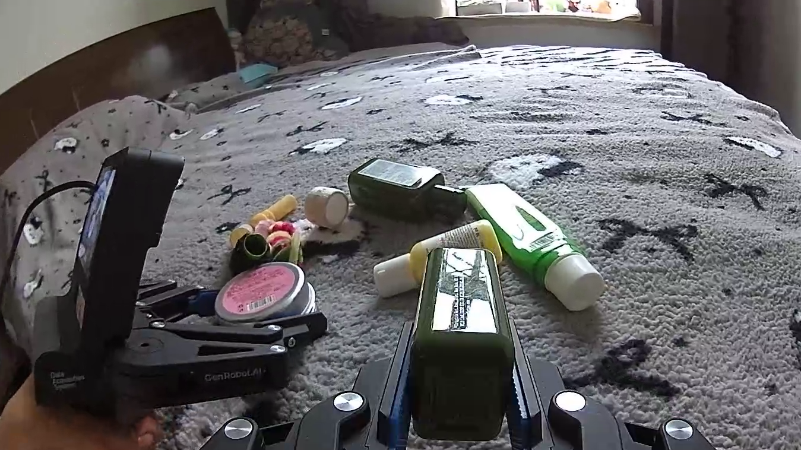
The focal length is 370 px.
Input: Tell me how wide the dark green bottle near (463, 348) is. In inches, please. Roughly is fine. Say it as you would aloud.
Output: One inch.
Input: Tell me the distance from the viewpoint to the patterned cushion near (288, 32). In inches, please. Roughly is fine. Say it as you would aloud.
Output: Fifty-five inches.
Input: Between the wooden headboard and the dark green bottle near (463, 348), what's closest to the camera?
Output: The dark green bottle.
